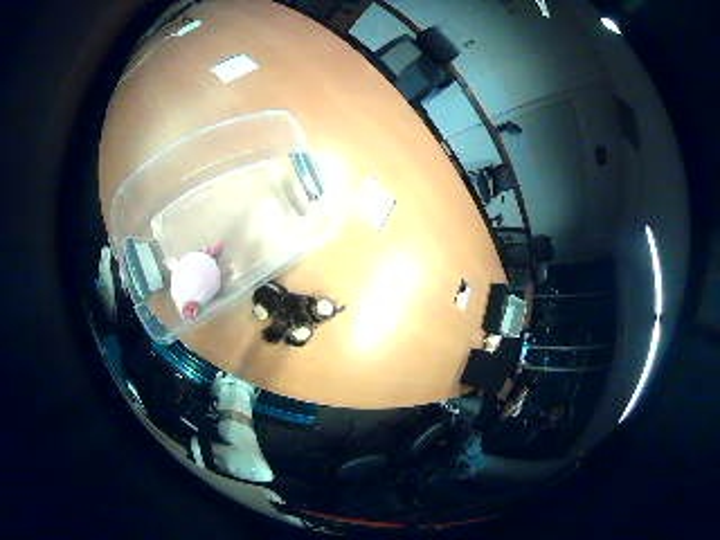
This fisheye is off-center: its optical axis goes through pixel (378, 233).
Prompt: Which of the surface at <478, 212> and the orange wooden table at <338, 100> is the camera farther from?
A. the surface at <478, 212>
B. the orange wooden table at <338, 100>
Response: A

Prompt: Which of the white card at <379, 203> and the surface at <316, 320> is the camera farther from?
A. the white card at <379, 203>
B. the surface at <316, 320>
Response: A

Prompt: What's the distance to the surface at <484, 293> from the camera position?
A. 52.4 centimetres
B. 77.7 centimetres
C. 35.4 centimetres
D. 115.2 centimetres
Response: D

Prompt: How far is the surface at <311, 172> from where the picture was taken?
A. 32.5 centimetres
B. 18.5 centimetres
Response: A

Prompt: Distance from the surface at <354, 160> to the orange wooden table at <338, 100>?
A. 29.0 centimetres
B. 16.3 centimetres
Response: A

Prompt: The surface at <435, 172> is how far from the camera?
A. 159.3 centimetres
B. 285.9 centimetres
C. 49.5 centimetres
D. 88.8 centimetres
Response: D

